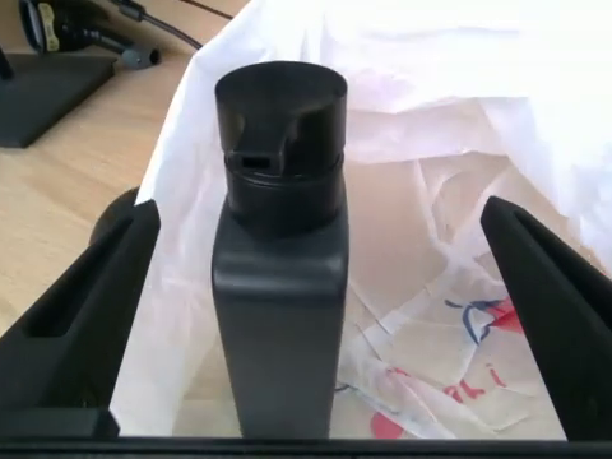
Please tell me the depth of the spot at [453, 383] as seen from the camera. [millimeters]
~201 mm
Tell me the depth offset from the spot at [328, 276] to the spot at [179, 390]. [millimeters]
~93 mm
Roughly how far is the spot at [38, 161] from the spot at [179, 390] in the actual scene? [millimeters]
~275 mm
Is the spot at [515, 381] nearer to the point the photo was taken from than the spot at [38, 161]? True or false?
True
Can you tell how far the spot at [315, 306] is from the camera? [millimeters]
~101 mm
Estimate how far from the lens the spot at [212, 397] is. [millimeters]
~202 mm
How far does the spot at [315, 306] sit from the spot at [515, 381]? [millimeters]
~150 mm
